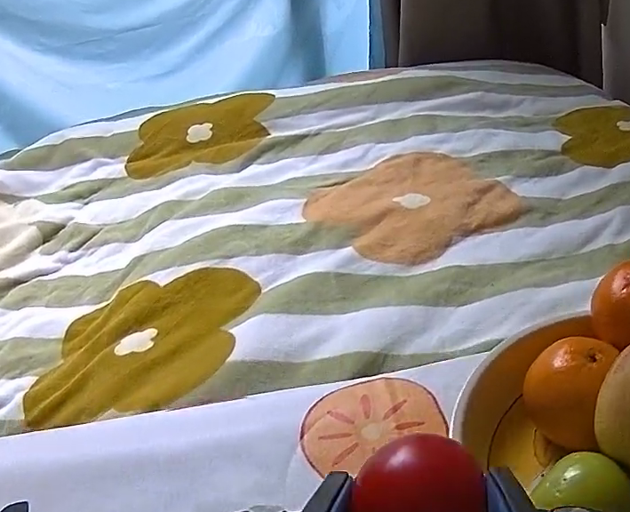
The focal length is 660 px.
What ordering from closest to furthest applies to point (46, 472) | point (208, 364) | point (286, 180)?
point (46, 472), point (208, 364), point (286, 180)

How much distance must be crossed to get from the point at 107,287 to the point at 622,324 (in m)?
0.703

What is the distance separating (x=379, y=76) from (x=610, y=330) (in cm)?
102.8

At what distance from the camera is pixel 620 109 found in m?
1.071

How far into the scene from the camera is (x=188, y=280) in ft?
2.690

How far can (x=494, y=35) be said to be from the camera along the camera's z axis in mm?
1447

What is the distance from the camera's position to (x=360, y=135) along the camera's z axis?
3.560 feet

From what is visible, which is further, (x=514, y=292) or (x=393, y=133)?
(x=393, y=133)

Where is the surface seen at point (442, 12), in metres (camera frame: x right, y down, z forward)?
(0.269, -0.555, 1.404)

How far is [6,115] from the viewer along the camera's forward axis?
151.2cm

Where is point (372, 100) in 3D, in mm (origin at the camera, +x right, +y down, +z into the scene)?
(99, -284, 1180)

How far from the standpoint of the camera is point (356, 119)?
1.134 metres

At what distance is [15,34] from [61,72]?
158mm

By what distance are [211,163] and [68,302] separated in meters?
0.360

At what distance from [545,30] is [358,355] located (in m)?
1.115

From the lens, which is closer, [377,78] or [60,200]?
[60,200]

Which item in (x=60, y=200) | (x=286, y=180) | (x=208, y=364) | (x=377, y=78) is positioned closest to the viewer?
(x=208, y=364)

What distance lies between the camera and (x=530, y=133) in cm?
104.8

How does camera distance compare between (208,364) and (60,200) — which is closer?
(208,364)

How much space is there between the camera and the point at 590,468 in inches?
9.83

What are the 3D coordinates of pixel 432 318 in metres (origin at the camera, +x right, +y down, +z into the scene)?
(0.127, 0.068, 0.709)

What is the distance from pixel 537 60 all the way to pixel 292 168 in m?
0.777

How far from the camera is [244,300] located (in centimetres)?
76.6
